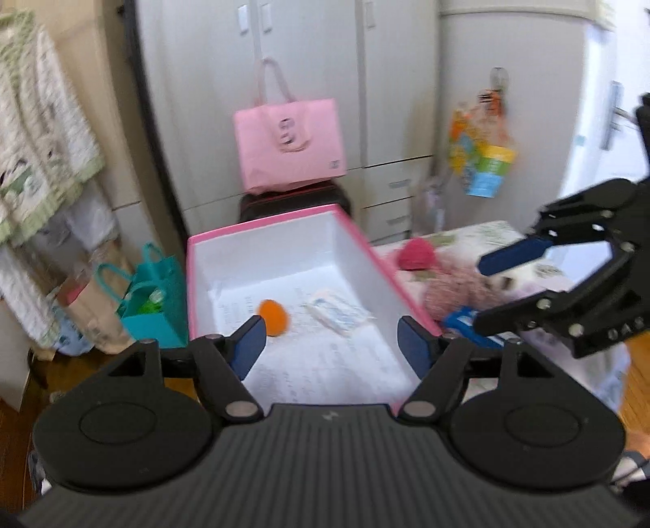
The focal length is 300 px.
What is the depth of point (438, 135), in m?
1.19
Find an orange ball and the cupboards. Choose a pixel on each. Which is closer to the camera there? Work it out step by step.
Orange ball: at (274, 310), depth ~ 36.0 cm
Cupboards: at (308, 81), depth ~ 89.3 cm
Compare the depths: 36.0 < 89.3
Answer: orange ball
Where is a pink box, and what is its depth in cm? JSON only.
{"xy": [363, 245], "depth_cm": 36.1}
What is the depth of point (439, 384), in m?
0.07
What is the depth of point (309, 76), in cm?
88.2
